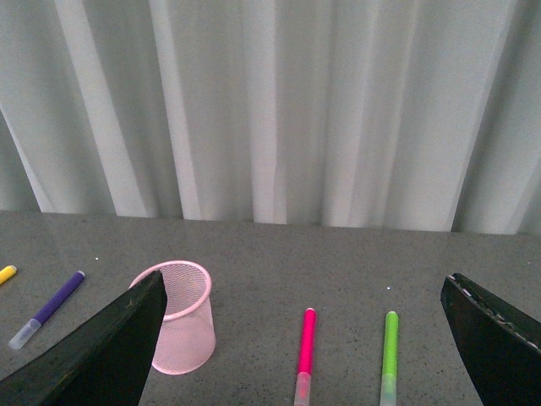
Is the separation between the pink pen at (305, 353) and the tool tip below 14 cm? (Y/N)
N.

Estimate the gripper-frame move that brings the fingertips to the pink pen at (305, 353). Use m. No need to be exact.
0.03 m right; 0.28 m down; 0.18 m forward.

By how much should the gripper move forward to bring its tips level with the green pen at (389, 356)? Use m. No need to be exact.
Approximately 0.17 m.

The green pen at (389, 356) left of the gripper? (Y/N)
N.

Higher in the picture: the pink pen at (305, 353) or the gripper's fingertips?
The gripper's fingertips.

